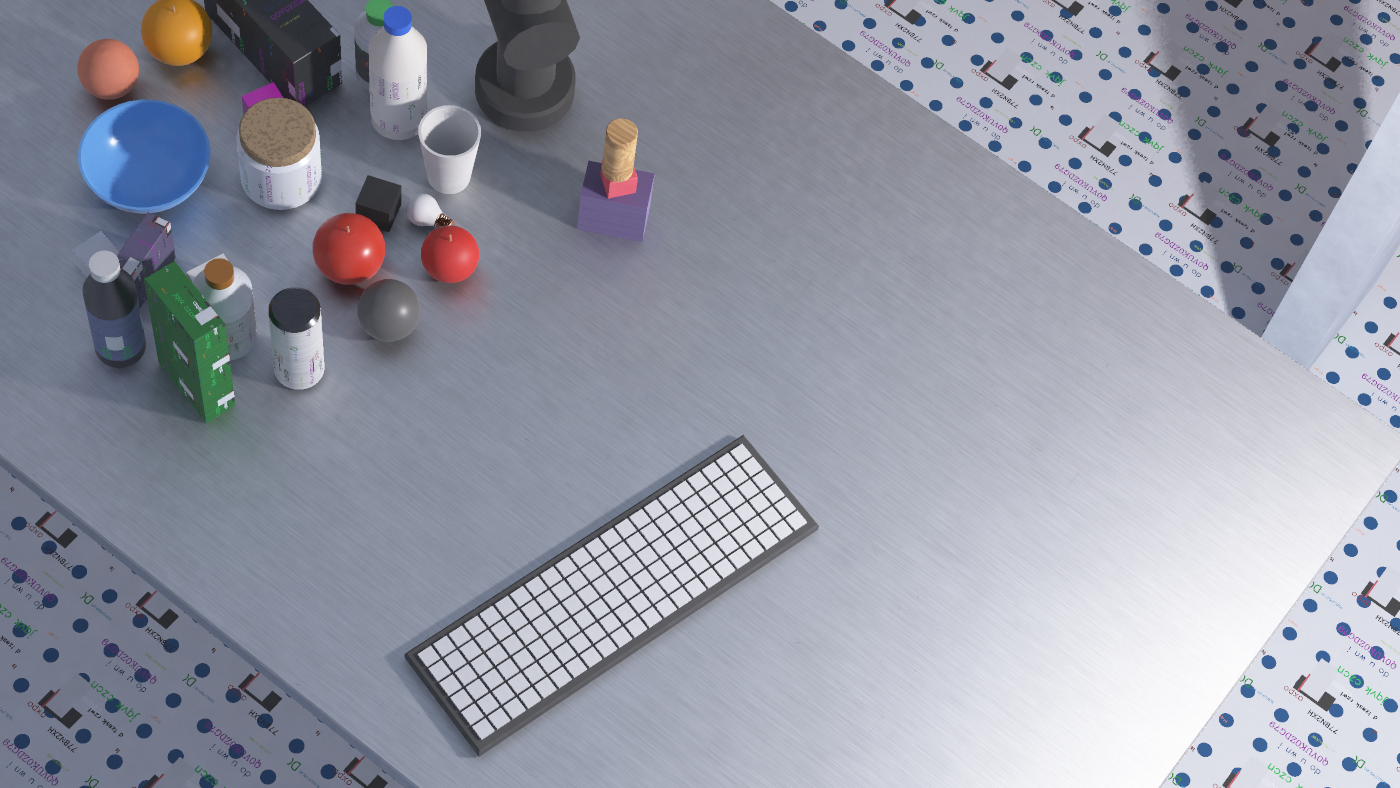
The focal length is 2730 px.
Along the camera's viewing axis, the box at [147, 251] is 2.87 m out.
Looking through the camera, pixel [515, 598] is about 2.78 m away.
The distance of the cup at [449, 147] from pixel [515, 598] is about 0.54 m.
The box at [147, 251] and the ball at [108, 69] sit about 0.24 m from each other.
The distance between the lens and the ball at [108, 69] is 2.98 m.
